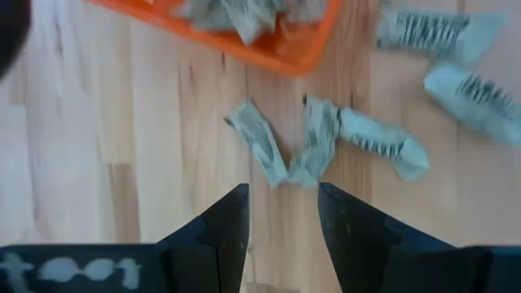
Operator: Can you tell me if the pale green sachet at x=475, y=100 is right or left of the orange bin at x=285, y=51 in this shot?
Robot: right
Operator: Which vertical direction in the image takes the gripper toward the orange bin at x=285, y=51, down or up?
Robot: up
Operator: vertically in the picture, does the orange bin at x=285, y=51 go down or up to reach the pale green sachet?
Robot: down
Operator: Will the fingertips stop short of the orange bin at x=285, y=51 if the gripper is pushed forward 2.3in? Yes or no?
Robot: Yes.
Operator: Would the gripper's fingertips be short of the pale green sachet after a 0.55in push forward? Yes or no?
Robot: Yes.
